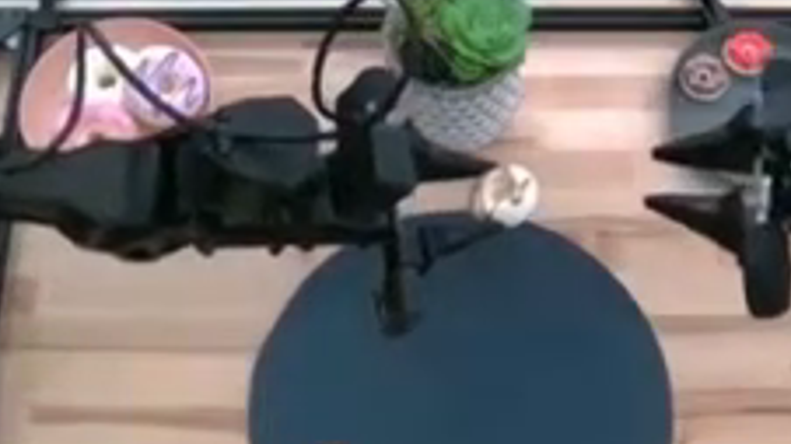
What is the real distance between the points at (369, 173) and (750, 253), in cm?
24.8
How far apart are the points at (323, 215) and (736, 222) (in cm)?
27.2
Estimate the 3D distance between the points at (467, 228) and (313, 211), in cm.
11.2
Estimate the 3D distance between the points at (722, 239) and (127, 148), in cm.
41.0
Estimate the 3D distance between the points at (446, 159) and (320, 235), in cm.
10.8
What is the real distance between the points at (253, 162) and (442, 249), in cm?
18.3
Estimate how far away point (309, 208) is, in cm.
74.5
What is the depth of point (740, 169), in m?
0.817
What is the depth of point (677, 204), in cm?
77.5
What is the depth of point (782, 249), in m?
0.711
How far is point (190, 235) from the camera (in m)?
0.714
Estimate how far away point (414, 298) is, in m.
0.730
